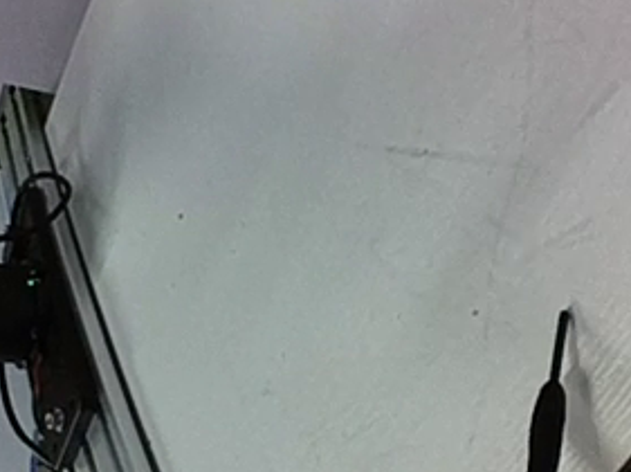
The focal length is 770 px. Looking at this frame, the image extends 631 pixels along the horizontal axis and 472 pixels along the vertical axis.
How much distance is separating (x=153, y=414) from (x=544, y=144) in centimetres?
24.8

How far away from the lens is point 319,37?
0.291 meters

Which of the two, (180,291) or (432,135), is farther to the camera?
(180,291)

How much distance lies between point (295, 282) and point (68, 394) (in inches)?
7.74

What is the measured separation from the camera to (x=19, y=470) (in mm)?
513

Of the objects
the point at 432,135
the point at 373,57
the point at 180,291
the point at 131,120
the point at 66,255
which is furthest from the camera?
the point at 66,255

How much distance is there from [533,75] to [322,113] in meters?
0.096

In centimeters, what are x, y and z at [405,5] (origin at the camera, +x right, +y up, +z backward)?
(3.0, 7.8, -25.4)

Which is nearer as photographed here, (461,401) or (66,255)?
(461,401)

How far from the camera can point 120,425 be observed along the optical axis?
378mm

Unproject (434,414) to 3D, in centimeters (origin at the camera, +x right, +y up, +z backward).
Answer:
(3.5, -5.3, -22.4)

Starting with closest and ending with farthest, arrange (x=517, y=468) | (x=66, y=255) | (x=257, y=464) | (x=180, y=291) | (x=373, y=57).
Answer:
(x=517, y=468) → (x=373, y=57) → (x=257, y=464) → (x=180, y=291) → (x=66, y=255)

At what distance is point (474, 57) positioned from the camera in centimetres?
22.6

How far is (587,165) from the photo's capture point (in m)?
0.191

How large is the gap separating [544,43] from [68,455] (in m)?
0.343

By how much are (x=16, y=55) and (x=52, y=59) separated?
29 mm

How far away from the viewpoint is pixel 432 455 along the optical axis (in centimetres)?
22.3

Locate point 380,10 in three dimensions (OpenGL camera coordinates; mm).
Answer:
(23, 79, -264)

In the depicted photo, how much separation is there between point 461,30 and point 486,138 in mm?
38

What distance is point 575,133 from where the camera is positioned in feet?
0.639

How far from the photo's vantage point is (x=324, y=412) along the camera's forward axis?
265 millimetres

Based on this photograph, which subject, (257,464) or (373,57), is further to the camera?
(257,464)

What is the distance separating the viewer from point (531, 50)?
209 mm
